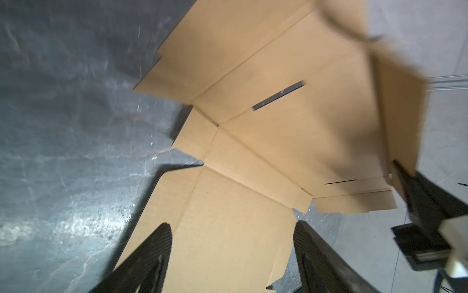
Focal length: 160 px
**How far ahead of the fingertips is the cardboard at pixel [316, 145], measured along the gripper's pointing direction? [cm]**
14.1 cm

**Before grasping the cardboard at pixel [316, 145], should you move the gripper right?**
yes

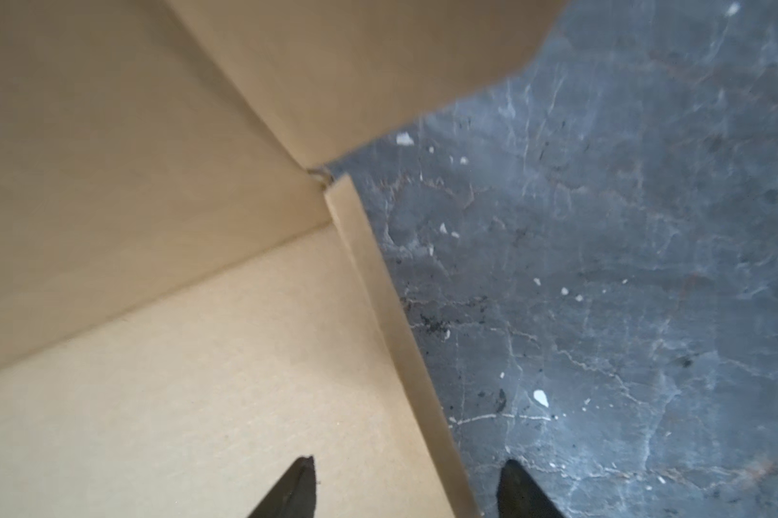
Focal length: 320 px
**How far ahead of the fingertips is the cardboard at pixel [189, 337], measured along the gripper's pointing direction? [cm]**
4.6 cm

**Before grasping the cardboard at pixel [189, 337], should you move the gripper right?**
no

